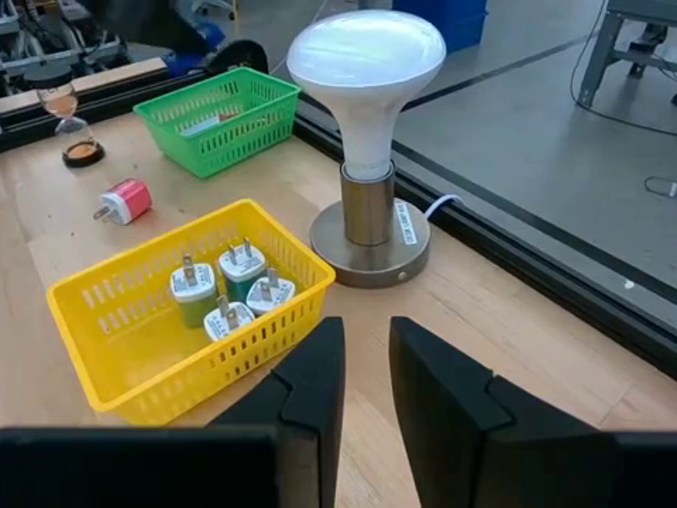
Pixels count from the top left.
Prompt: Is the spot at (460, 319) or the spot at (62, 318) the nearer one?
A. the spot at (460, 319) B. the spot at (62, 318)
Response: B

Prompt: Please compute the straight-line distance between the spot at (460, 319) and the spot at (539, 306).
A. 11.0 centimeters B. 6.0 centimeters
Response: B

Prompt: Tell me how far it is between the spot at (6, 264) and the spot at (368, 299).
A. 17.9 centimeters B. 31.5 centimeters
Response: B

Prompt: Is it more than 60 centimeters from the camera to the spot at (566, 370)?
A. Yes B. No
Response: B

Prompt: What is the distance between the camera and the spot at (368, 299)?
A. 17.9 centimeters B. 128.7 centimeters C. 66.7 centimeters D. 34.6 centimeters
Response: D

